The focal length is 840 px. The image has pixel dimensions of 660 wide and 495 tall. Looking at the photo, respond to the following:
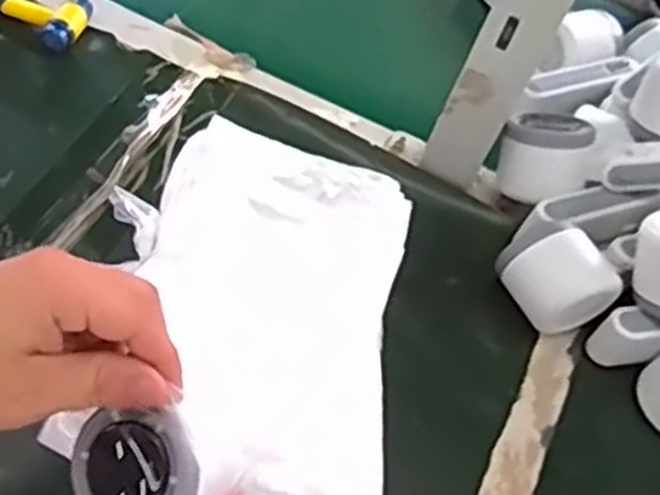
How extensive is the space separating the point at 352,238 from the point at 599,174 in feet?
0.624

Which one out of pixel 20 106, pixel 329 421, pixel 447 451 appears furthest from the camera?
pixel 20 106

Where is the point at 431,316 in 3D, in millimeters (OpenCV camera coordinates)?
(61, 44, 562)

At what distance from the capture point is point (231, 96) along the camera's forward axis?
0.641 metres

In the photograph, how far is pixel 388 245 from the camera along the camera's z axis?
536mm

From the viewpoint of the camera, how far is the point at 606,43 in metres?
0.735

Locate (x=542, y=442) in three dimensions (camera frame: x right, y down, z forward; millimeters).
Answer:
(122, 116, 541)

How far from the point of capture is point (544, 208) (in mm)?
594

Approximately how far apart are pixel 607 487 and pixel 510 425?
60 millimetres

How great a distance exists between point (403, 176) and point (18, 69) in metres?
0.308

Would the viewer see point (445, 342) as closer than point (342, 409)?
No

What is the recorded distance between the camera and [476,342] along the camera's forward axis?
567 millimetres

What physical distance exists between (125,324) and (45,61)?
0.392 m

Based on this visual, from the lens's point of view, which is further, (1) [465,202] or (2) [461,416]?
(1) [465,202]

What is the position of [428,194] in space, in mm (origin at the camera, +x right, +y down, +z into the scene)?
(66, -37, 614)

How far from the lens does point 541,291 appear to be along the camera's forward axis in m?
0.556

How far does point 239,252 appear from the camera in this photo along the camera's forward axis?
0.507m

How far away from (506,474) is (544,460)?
26mm

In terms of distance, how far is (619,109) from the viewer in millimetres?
674

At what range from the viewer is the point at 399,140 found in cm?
67.0

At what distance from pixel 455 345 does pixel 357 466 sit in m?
0.130

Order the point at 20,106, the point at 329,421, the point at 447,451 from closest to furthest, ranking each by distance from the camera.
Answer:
the point at 329,421 → the point at 447,451 → the point at 20,106

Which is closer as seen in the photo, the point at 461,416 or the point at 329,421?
the point at 329,421
